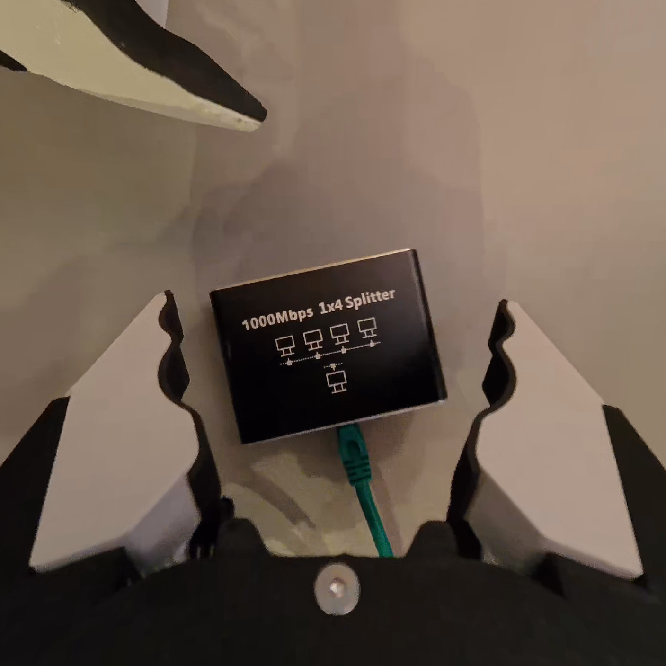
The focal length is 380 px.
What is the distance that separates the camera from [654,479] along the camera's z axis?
0.068 metres

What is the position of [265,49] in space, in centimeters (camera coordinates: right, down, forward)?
(-3.0, -13.0, 17.3)

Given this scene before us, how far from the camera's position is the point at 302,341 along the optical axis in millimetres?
148

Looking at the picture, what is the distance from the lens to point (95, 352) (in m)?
0.174

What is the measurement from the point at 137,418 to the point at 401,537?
0.146 meters

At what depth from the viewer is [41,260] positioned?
17.3cm

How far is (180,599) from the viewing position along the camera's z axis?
49 millimetres

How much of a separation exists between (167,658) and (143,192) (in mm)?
177

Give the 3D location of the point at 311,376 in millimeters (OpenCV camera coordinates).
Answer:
(-8, 17, 148)

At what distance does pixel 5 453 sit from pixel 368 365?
16.8 centimetres

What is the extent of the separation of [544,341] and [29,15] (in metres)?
0.144

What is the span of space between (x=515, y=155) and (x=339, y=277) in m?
0.107

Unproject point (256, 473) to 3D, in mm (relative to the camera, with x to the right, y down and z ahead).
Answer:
(-35, 65, 177)

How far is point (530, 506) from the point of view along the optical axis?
64mm

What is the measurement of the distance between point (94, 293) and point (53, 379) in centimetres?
4.3

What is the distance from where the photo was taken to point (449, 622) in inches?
1.85

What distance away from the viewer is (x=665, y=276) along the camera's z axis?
179 millimetres

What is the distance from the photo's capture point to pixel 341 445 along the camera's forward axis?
0.153 m
